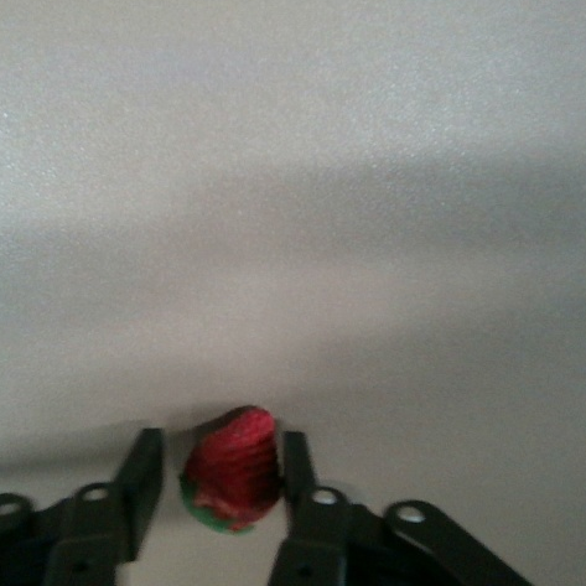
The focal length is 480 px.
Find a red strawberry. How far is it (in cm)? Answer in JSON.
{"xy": [232, 465], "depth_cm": 14.6}
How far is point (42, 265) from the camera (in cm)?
14.8
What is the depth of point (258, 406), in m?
0.162
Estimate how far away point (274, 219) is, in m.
0.150
